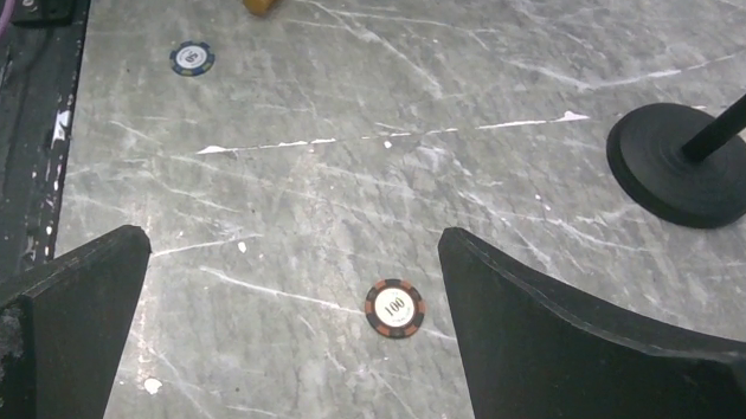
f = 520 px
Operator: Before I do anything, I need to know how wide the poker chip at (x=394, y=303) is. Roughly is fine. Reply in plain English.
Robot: 0.04 m wide.
